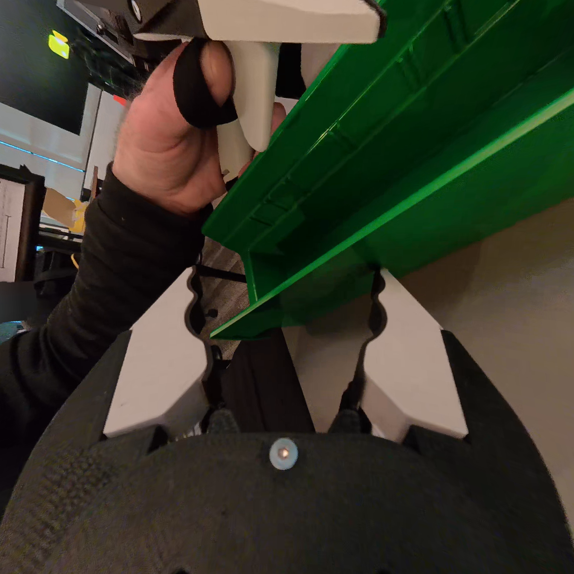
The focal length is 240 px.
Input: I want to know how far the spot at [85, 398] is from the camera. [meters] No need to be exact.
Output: It's about 0.06 m away.
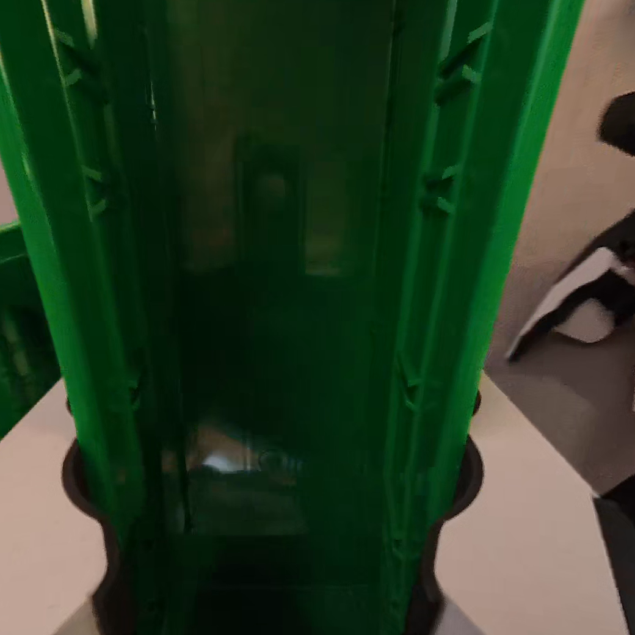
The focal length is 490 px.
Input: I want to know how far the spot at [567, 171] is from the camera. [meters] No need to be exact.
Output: It's about 0.48 m away.
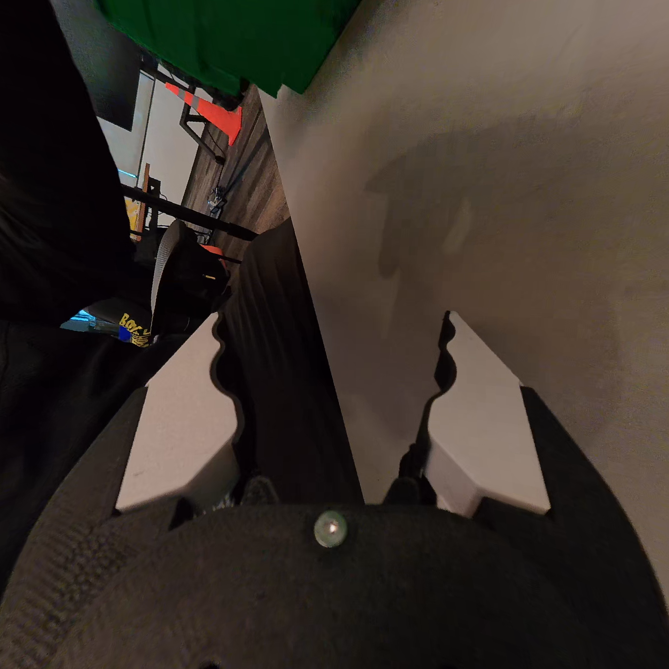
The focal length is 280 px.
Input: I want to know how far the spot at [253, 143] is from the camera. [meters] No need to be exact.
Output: It's about 2.66 m away.
